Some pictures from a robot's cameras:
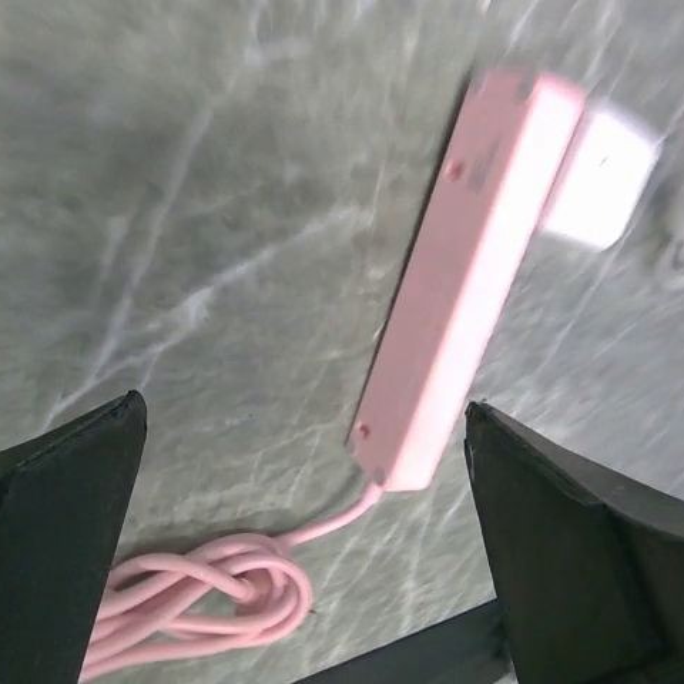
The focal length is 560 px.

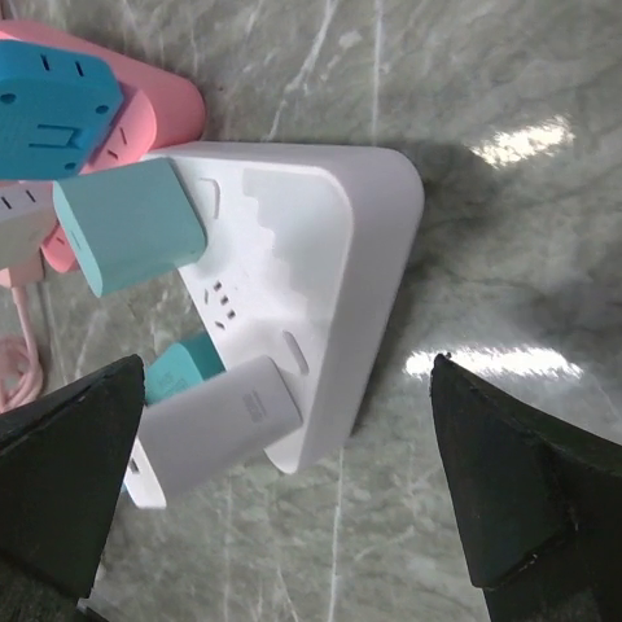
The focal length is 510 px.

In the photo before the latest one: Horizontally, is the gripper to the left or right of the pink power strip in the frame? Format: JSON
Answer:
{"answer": "left"}
